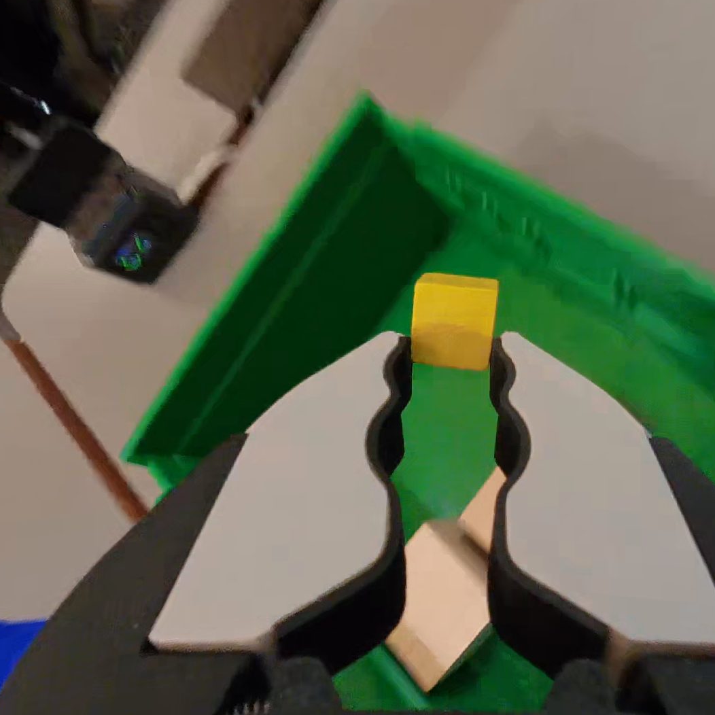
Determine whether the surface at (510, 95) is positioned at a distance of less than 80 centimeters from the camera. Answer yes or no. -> Yes.
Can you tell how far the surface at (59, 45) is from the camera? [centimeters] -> About 209.2 centimeters.
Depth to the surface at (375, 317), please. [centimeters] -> About 34.2 centimeters.
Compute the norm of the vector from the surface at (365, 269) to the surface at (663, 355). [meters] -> About 0.166 meters.
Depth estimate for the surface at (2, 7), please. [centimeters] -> About 191.9 centimeters.
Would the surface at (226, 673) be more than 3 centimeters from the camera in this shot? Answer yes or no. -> Yes.
